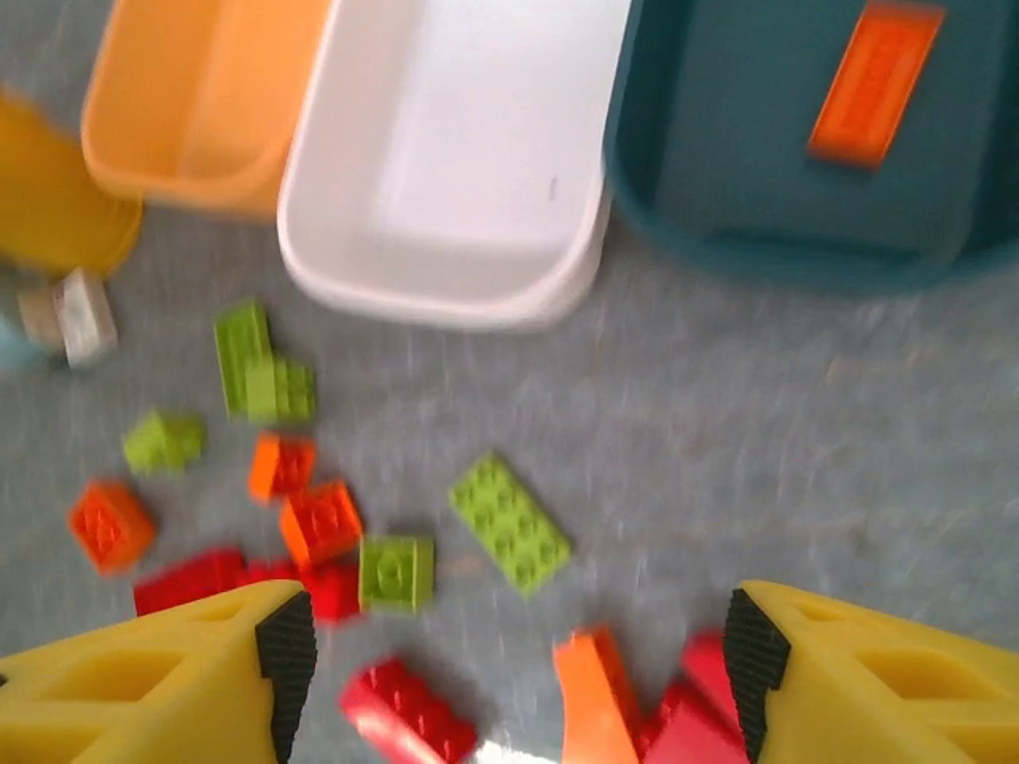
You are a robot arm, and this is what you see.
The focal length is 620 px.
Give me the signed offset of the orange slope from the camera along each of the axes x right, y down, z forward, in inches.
1.3, 5.3, 10.1
